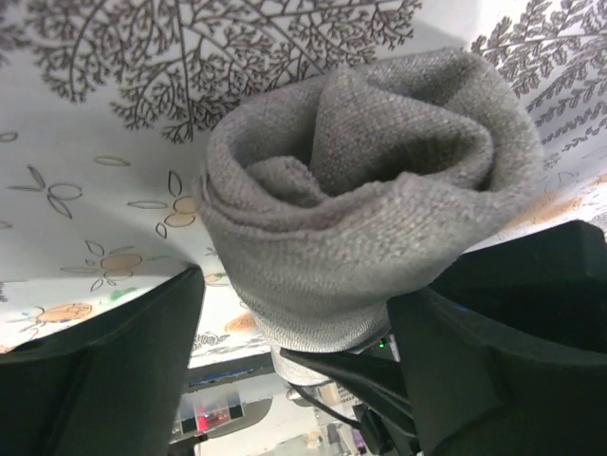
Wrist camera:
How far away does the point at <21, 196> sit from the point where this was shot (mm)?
85 millimetres.
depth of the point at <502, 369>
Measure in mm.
64 millimetres.
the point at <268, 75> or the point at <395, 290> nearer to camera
The point at <268, 75>.
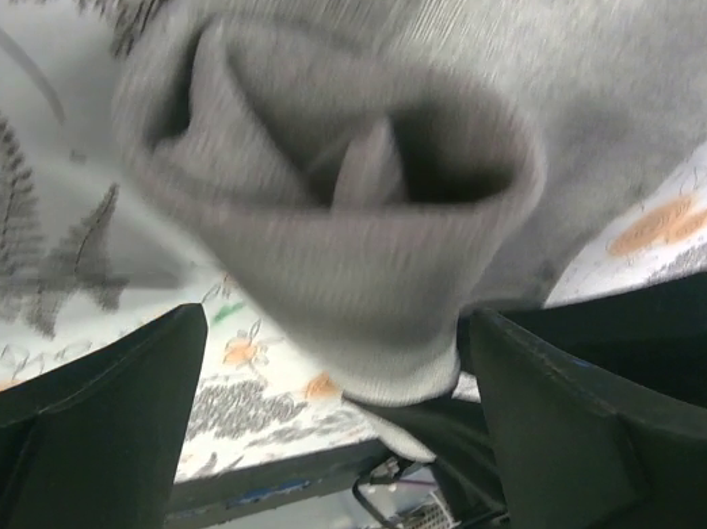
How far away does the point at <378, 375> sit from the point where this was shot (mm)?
152 millimetres.
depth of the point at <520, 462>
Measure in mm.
110 millimetres.
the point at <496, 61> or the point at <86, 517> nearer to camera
The point at <86, 517>.
